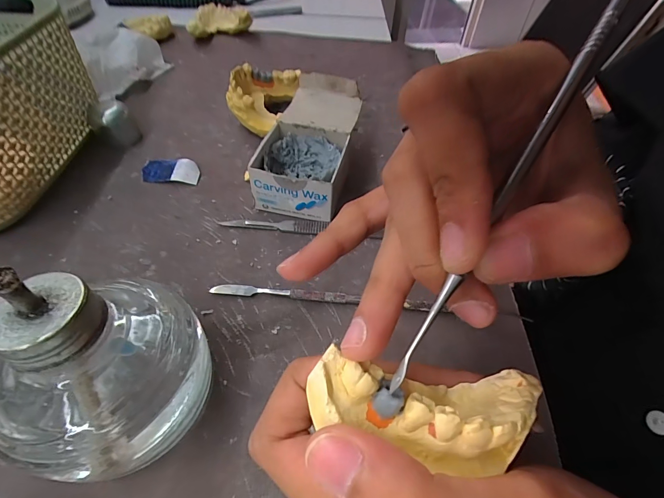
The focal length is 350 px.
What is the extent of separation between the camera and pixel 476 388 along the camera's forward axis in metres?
0.111

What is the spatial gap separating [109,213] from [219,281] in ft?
0.323

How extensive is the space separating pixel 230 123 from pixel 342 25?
282mm

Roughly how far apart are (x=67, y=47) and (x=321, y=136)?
0.185m

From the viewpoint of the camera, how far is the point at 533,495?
8.2cm

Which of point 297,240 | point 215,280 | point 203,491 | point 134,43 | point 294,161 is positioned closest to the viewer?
point 203,491

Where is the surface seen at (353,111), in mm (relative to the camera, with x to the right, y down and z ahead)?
(16, -105, 266)

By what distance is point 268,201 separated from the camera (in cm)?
23.1

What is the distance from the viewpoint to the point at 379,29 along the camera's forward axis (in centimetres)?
53.9

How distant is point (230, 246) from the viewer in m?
0.220

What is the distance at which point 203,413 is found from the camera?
158 millimetres

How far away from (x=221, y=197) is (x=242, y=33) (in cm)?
27.5

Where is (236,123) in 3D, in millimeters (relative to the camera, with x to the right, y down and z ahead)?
(-81, -107, 297)

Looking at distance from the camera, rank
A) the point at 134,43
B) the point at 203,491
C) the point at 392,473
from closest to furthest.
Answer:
1. the point at 392,473
2. the point at 203,491
3. the point at 134,43

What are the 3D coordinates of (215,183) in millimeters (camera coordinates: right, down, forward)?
(-85, -48, 255)

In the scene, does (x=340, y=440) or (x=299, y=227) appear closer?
(x=340, y=440)

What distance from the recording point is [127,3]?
0.473m

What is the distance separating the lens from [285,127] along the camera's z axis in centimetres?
24.8

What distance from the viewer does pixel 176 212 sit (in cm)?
23.6

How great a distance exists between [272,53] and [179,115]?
0.545 ft

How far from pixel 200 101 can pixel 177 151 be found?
0.079 meters

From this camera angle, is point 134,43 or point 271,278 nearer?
point 271,278

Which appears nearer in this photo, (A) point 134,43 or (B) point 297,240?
(B) point 297,240
